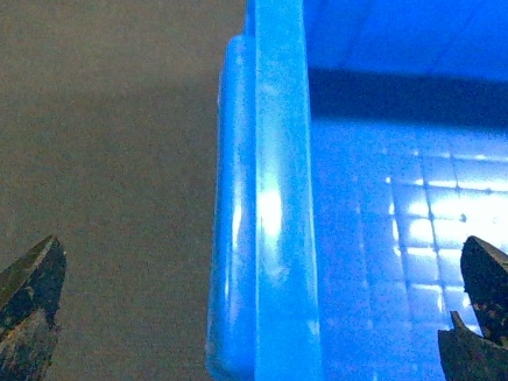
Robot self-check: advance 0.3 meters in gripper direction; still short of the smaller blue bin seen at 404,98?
No
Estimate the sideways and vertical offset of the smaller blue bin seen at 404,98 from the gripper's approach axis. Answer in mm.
It's 117 millimeters to the right and 66 millimeters down in the gripper's frame.
